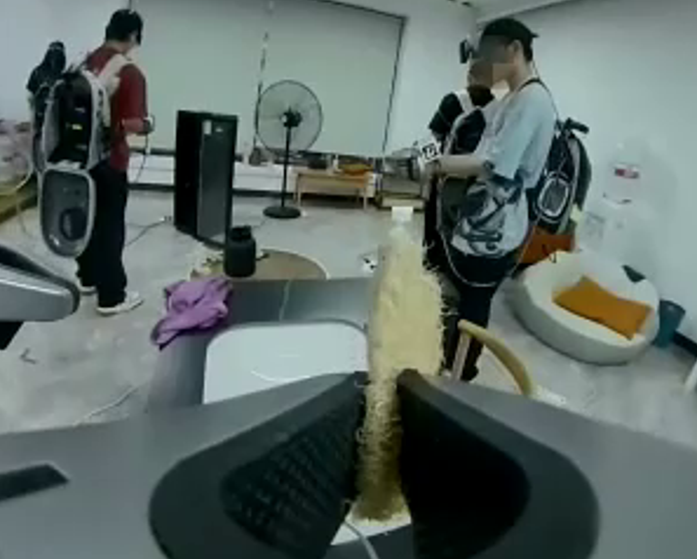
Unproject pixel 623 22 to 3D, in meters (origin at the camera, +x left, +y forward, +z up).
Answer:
(-2.279, 1.903, 2.055)

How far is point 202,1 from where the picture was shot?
131.82 inches

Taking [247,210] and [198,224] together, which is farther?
[247,210]

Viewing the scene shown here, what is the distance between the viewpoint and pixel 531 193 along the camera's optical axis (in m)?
1.140

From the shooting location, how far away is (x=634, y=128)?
206.6 cm

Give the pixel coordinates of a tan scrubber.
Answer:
(393, 337)

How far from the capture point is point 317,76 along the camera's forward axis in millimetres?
4004

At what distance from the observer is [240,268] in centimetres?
149.9

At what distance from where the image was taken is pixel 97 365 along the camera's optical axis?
1.552 m

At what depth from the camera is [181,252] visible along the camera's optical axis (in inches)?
108.42

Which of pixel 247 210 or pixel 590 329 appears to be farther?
pixel 247 210

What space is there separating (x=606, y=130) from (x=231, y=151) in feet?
10.297

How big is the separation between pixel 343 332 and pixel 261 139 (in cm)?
353.8

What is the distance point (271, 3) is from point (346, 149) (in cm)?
211.5

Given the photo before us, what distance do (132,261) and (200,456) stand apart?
290.3 cm

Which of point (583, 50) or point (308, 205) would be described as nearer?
point (583, 50)

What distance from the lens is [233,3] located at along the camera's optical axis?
3.425 meters

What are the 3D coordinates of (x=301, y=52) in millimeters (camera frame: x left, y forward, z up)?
(657, 3837, 2780)
